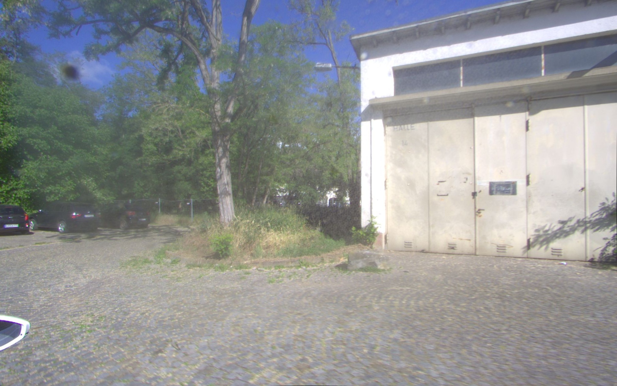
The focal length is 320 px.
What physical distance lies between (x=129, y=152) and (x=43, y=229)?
22107 mm

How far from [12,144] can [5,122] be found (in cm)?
135

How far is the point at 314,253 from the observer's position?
7.90 meters

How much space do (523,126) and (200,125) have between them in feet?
28.4

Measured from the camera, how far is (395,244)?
848 cm

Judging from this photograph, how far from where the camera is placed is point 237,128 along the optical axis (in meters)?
10.3

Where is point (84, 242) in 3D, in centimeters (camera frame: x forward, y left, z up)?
(1283, 913, -170)

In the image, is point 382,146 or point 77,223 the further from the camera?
point 77,223

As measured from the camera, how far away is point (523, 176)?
7.36 m

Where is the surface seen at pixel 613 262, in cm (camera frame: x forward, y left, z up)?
(665, -643, -129)

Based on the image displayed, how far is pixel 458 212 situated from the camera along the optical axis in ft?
25.9

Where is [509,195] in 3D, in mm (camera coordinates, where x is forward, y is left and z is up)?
(7482, -4762, 79)

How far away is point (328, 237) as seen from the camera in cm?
1008

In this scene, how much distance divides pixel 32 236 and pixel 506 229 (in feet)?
62.4

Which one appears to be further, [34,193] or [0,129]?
[34,193]

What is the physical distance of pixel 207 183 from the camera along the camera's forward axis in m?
28.0

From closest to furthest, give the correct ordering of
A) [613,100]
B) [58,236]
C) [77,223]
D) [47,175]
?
[613,100] → [58,236] → [77,223] → [47,175]

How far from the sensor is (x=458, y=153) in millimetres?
7900

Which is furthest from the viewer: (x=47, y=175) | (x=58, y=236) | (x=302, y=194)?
(x=302, y=194)

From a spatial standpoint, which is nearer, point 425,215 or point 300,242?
point 425,215

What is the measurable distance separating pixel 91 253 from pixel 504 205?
1188 cm

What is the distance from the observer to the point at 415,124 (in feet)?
27.3

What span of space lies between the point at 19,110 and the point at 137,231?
11.5 m
